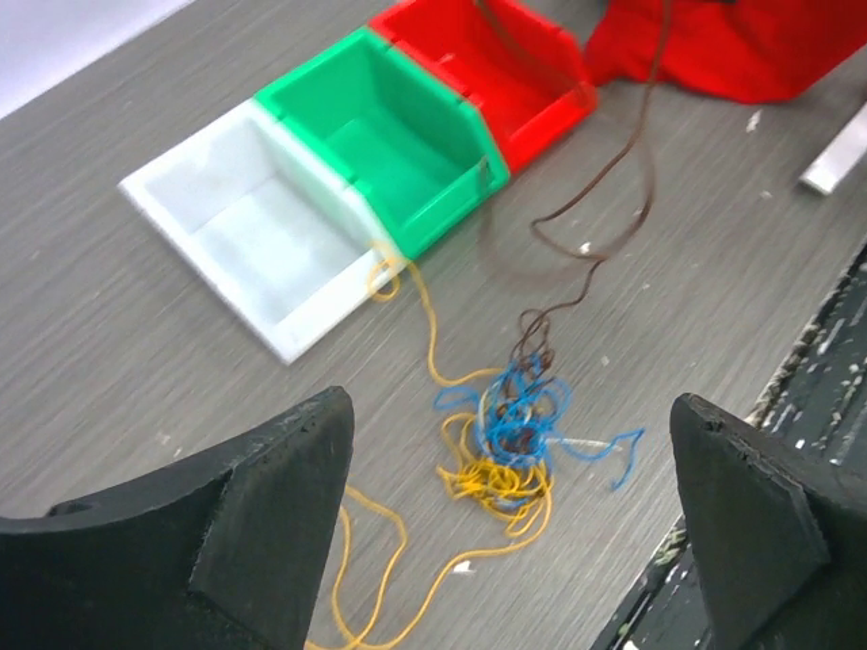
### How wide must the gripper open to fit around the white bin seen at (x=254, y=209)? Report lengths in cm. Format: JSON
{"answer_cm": 12.2}

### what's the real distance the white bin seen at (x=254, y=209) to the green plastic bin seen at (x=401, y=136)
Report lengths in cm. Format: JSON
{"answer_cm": 15.1}

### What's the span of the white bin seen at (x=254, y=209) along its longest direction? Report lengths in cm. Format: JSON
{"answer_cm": 18.5}

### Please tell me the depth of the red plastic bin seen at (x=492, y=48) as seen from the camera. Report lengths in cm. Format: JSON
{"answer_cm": 58.5}

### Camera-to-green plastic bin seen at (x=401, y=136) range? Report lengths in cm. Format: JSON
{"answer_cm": 55.6}

